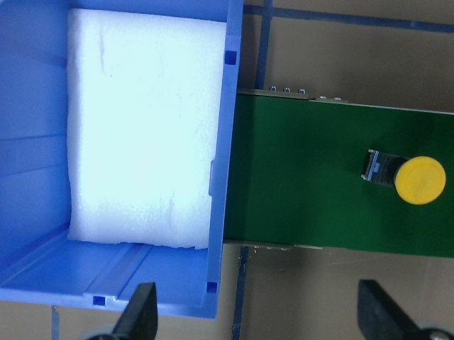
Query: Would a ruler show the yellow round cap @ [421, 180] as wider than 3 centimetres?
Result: yes
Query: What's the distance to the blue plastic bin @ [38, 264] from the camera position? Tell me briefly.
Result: Its depth is about 33.7 centimetres.
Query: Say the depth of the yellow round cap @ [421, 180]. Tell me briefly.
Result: 27.7 centimetres.
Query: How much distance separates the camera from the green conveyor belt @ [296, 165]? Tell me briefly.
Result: The green conveyor belt @ [296, 165] sits about 34.4 centimetres away.
